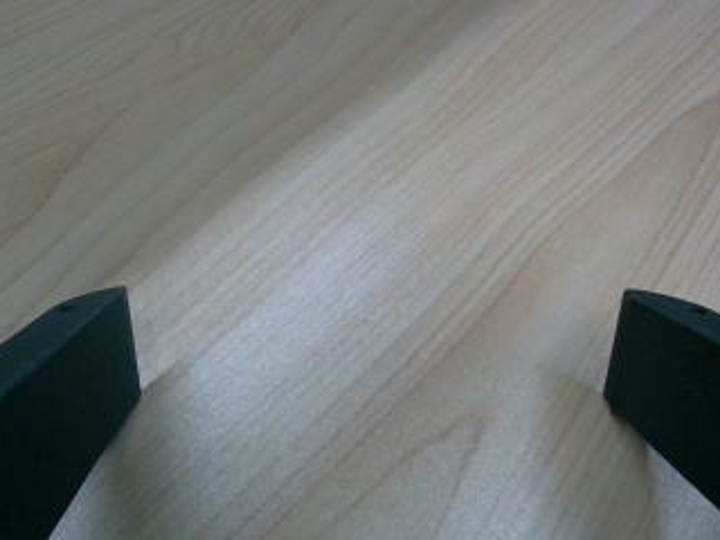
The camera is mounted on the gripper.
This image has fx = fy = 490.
Relative to the camera, the point at x=718, y=50 sits at a depth of 9.4 inches.
Relative to the camera, the point at x=475, y=358 sits at a depth of 5.4 inches.
The camera's distance to the point at x=268, y=322 comes out to 5.5 inches.
